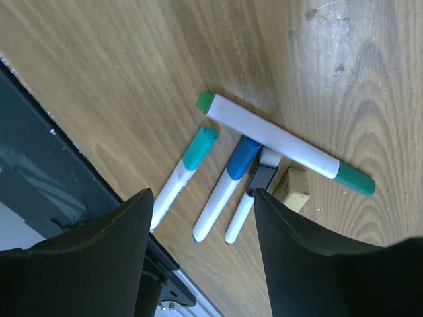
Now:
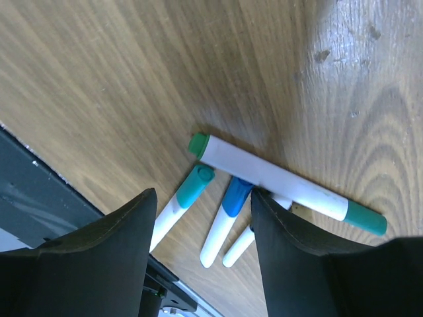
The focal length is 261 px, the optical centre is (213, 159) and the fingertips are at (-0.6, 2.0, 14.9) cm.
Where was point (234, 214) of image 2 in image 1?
[236, 177]
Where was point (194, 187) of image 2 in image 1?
[200, 148]
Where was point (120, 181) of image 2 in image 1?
[131, 148]
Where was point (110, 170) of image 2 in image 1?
[122, 136]
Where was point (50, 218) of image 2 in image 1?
[59, 194]
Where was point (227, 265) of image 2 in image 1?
[227, 242]
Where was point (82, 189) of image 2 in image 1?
[93, 160]
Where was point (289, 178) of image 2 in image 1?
[285, 135]
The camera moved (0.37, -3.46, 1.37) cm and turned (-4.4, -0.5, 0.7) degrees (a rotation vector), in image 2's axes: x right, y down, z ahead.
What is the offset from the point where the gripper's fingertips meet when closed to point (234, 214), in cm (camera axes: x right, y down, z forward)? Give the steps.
Match in image 1: (236, 177)
Lens distortion: small
Without the rotation = (236, 177) rotated by (4.4, 0.5, -0.7) degrees = (238, 157)
Disparity in y = 157 - 214 = -57 px
Pixels from centre = 157 - 159 = -2 px
Depth = (focal length * move down - pixels from centre * move ahead) / disparity = (261 * (-3.46) - (-2) * 1.37) / (-57) = (-903.06 - (-2.74)) / (-57) = -900.32 / (-57) = 15.8 cm
Right of the camera = (x - centre x) * depth / focal length = (234 - 213) * 15.8 / 261 = 1.3 cm
Down from the camera = (y - centre y) * depth / focal length = (214 - 159) * 15.8 / 261 = 3.3 cm
From the fingertips = (right, down, depth) - fingertips = (1.3, 3.3, 15.8) - (-0.6, 2.0, 14.9) = (1.9, 1.3, 0.9) cm
If I closed now, would that point be between the fingertips? maybe
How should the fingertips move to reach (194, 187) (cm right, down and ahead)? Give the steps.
Match in image 1: (200, 148)
Lens distortion: small
Without the rotation = (200, 148) rotated by (4.4, 0.5, -0.7) degrees = (202, 128)
Disparity in y = 128 - 187 = -59 px
Pixels from centre = 128 - 159 = -31 px
Depth = (focal length * move down - pixels from centre * move ahead) / disparity = (261 * (-3.46) - (-31) * 1.37) / (-59) = (-903.06 - (-42.47)) / (-59) = -860.59 / (-59) = 14.6 cm
Right of the camera = (x - centre x) * depth / focal length = (194 - 213) * 14.6 / 261 = -1.1 cm
Down from the camera = (y - centre y) * depth / focal length = (187 - 159) * 14.6 / 261 = 1.6 cm
From the fingertips = (right, down, depth) - fingertips = (-1.1, 1.6, 14.6) - (-0.6, 2.0, 14.9) = (-0.5, -0.4, -0.3) cm
If I closed now, would that point be between the fingertips? yes
